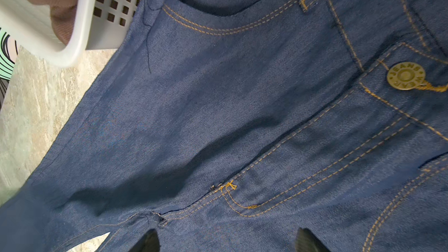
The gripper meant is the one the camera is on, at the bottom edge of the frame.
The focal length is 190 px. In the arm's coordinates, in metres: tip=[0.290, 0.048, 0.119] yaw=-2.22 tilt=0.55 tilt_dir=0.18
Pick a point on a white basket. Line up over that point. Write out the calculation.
White basket: at (80, 26)
Spot straight below the gripper: (264, 179)
Offset right in the image: about -0.129 m
Offset up in the image: about 0.122 m
Image right, in the arm's axes = (cos(yaw), sin(yaw)) = (cos(-2.22), sin(-2.22)) = (-0.605, -0.797)
Image up, in the arm's axes = (-sin(yaw), cos(yaw)) = (0.797, -0.605)
Move = offset right * image right + offset up * image up = -0.129 * (-0.605, -0.797) + 0.122 * (0.797, -0.605) = (0.175, 0.029) m
Target = tip + move = (0.290, 0.048) + (0.175, 0.029) = (0.465, 0.077) m
Length of the move = sqrt(0.175^2 + 0.029^2) = 0.177 m
Lined up before the move (within 0.02 m)? 0.177 >= 0.02, so no
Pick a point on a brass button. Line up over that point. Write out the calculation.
Brass button: at (405, 75)
Spot straight below the gripper: (264, 179)
Offset right in the image: about 0.101 m
Offset up in the image: about 0.088 m
Image right, in the arm's axes = (cos(yaw), sin(yaw)) = (cos(-2.22), sin(-2.22)) = (-0.605, -0.797)
Image up, in the arm's axes = (-sin(yaw), cos(yaw)) = (0.797, -0.605)
Move = offset right * image right + offset up * image up = 0.101 * (-0.605, -0.797) + 0.088 * (0.797, -0.605) = (0.009, -0.134) m
Target = tip + move = (0.290, 0.048) + (0.009, -0.134) = (0.299, -0.086) m
Length of the move = sqrt(0.009^2 + (-0.134)^2) = 0.134 m
Lined up before the move (within 0.02 m)? 0.134 >= 0.02, so no
